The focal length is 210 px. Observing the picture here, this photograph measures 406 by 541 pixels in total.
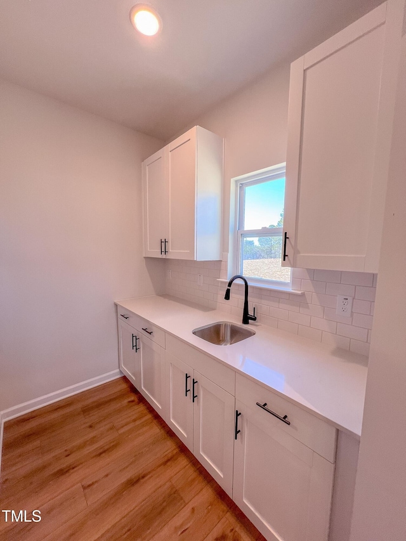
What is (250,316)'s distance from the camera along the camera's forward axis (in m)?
1.66

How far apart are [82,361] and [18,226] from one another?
1.39 m

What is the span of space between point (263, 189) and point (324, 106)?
0.73 meters

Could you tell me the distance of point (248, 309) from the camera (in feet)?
5.57

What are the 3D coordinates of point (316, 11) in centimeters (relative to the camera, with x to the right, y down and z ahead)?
(60, -138, 112)

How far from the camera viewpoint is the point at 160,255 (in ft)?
7.20

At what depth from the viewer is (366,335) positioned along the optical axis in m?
1.16

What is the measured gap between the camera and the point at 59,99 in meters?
1.83

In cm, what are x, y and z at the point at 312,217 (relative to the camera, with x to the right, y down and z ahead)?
(55, -27, 106)

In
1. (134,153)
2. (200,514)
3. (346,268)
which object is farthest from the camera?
(134,153)

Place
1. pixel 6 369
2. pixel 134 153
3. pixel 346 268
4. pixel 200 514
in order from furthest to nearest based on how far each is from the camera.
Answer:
pixel 134 153, pixel 6 369, pixel 200 514, pixel 346 268

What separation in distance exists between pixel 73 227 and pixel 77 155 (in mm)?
670

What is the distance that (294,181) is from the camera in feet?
3.64

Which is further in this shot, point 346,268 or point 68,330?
point 68,330

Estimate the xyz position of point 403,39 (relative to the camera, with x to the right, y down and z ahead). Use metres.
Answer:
(0.36, -0.42, 0.38)

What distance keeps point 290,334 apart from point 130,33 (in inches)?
83.9

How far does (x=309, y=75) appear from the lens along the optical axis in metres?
1.03

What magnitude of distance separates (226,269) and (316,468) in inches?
54.4

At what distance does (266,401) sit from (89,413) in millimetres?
1741

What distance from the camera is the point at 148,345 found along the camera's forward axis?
1.79 m

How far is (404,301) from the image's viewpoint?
0.39 meters

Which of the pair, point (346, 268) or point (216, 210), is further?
point (216, 210)
